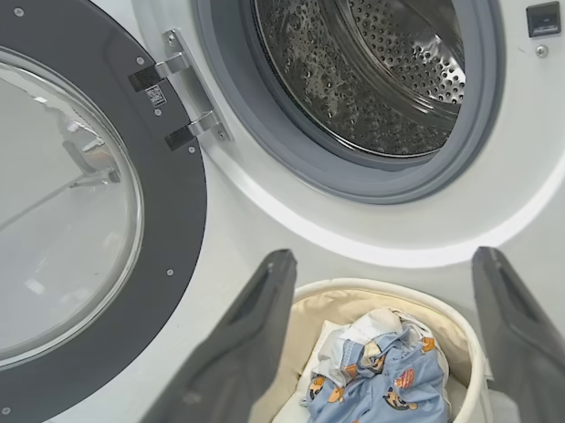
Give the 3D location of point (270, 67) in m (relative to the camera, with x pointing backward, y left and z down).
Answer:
(-0.572, 0.015, -0.179)

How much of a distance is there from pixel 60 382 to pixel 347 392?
30.3cm

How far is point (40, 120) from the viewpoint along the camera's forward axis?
47.9 centimetres

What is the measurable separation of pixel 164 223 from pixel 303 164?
172 mm

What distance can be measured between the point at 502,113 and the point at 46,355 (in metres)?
0.51

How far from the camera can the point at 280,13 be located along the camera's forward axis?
58.5 centimetres

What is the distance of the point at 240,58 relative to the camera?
0.53 metres

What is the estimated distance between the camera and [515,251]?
1.290 ft

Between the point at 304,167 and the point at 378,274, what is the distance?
0.16 meters

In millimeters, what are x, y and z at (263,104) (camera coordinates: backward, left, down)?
(-553, 23, -128)

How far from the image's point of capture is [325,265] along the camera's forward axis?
2.013 ft

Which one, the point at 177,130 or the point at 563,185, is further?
the point at 177,130

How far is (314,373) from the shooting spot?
1.745 ft

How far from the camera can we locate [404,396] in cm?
40.7

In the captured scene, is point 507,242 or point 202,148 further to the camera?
point 202,148

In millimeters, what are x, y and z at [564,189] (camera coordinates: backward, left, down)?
(-324, -223, -17)

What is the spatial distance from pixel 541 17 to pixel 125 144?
0.42 metres

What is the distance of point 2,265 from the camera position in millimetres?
500

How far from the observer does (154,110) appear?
535 mm

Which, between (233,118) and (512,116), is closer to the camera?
(512,116)
